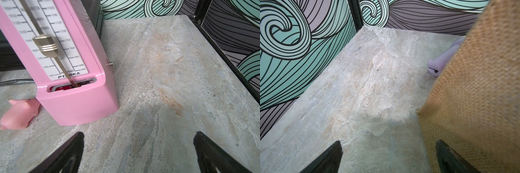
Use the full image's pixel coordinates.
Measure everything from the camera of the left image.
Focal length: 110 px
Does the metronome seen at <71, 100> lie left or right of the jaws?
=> Left
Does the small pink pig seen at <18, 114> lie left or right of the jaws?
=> Left
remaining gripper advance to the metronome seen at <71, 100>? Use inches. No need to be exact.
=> 2 in
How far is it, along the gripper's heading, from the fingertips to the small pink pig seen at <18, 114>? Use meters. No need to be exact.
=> 0.06 m
